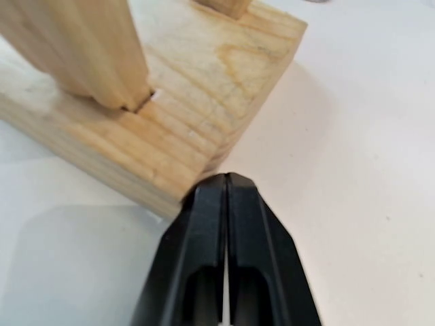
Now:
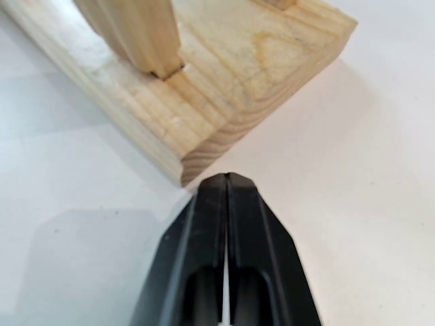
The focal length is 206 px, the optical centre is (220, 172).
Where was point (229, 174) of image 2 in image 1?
on the gripper
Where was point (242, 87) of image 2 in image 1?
moved
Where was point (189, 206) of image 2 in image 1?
on the gripper
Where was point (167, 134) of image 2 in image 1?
moved
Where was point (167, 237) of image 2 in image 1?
on the gripper
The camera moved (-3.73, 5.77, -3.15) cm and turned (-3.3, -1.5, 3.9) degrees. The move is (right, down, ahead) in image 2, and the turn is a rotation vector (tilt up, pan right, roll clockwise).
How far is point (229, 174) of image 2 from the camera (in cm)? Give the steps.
Match in image 1: it moves with the camera, so can't triangulate
Estimated depth: about 9.1 cm
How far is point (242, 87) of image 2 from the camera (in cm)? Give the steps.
Match in image 1: it moved, so can't triangulate
Estimated depth: about 8.7 cm
